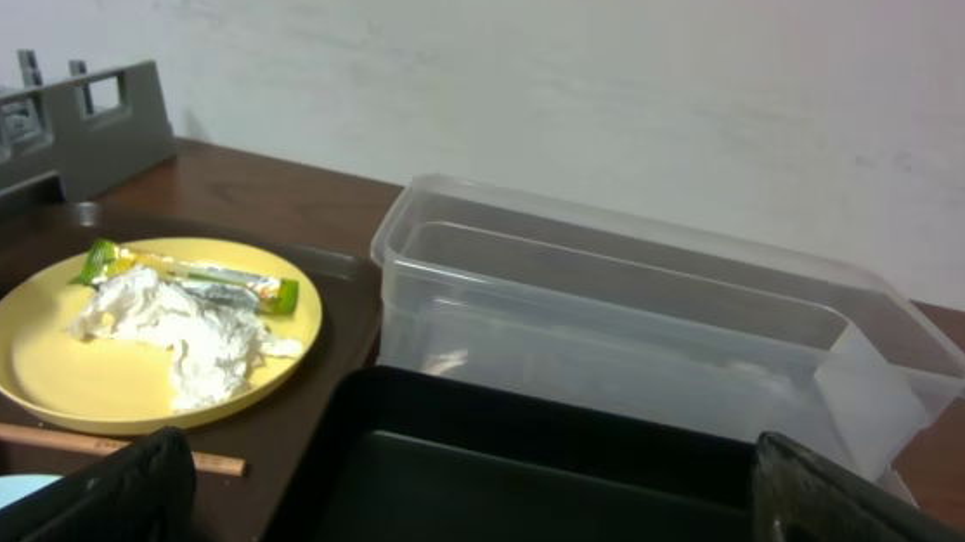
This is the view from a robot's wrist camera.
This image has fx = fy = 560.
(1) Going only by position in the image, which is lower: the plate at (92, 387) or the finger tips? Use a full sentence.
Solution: In the image, the finger tips appear lower than the plate at (92, 387).
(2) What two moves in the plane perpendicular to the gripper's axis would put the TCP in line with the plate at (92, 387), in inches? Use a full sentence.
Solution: To line the gripper up with the plate at (92, 387) in its own frame, it should move 8.1 in to the left and 4.5 in down.
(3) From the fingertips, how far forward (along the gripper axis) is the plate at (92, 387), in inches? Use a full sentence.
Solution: The remaining forward travel before the fingers are even with the plate at (92, 387) is 7.1 in.
